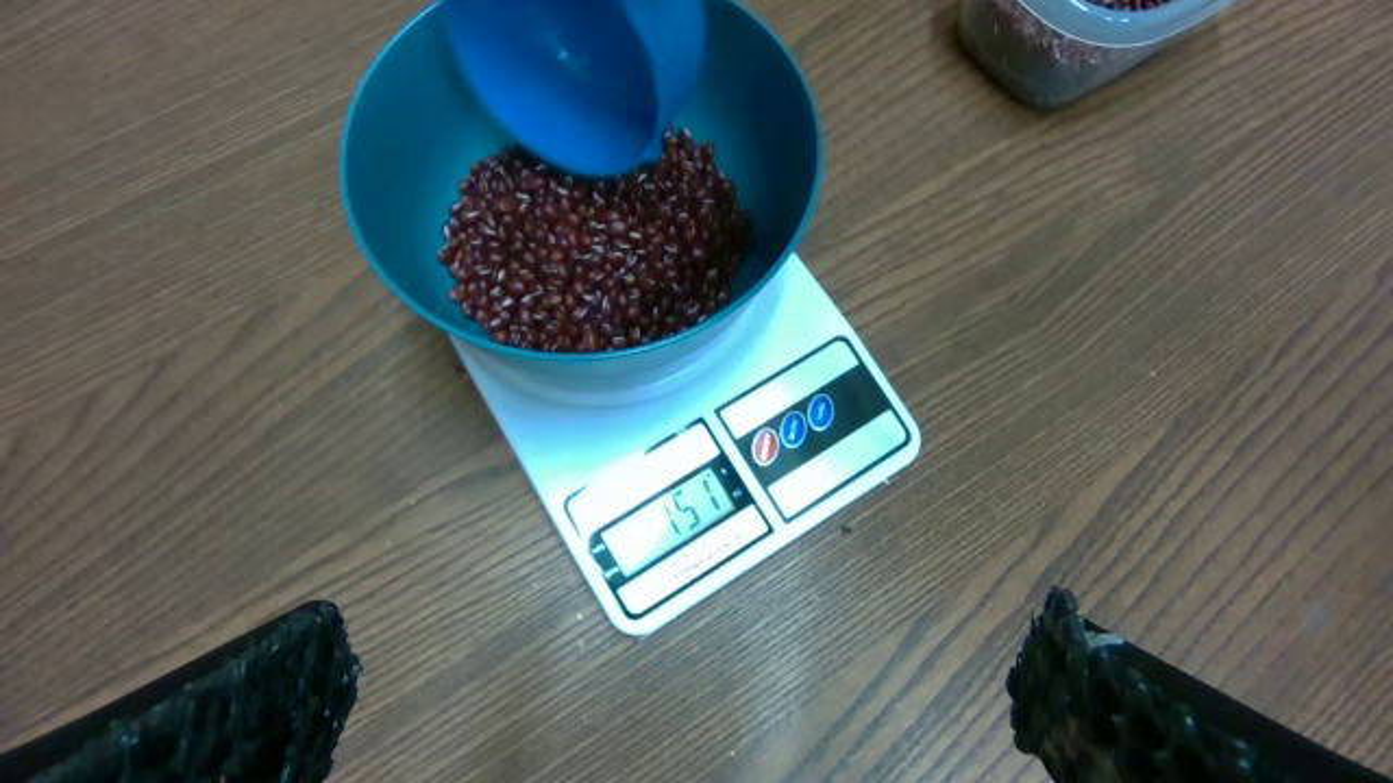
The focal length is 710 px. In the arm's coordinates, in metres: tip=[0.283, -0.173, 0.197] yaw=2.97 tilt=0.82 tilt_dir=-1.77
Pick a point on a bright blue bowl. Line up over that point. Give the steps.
Bright blue bowl: at (423, 129)
Going straight down, the gripper lands at: (679, 656)
Offset right in the picture ≈ -0.107 m
Offset up in the picture ≈ 0.192 m
Picture right, in the arm's axes = (cos(yaw), sin(yaw)) = (cos(2.97), sin(2.97)) = (-0.985, 0.171)
Picture up, in the arm's axes = (-sin(yaw), cos(yaw)) = (-0.171, -0.985)
Move = offset right × picture right + offset up × picture up = -0.107 × (-0.985, 0.171) + 0.192 × (-0.171, -0.985) = (0.073, -0.207) m
Target = tip + move = (0.283, -0.173) + (0.073, -0.207) = (0.356, -0.380) m
Distance to move = √(0.073² + (-0.207)²) = 0.219 m
Already lined up (within 0.02 m)? 0.219 ≥ 0.02, so no
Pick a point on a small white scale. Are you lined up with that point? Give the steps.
Small white scale: at (688, 464)
Going straight down, the gripper lands at: (679, 656)
Offset right in the picture ≈ 0.001 m
Offset up in the picture ≈ 0.074 m
Picture right, in the arm's axes = (cos(yaw), sin(yaw)) = (cos(2.97), sin(2.97)) = (-0.985, 0.171)
Picture up, in the arm's axes = (-sin(yaw), cos(yaw)) = (-0.171, -0.985)
Move = offset right × picture right + offset up × picture up = 0.001 × (-0.985, 0.171) + 0.074 × (-0.171, -0.985) = (-0.014, -0.073) m
Target = tip + move = (0.283, -0.173) + (-0.014, -0.073) = (0.269, -0.246) m
Distance to move = √((-0.014)² + (-0.073)²) = 0.074 m
Lined up (within 0.02 m)? 0.074 ≥ 0.02, so no
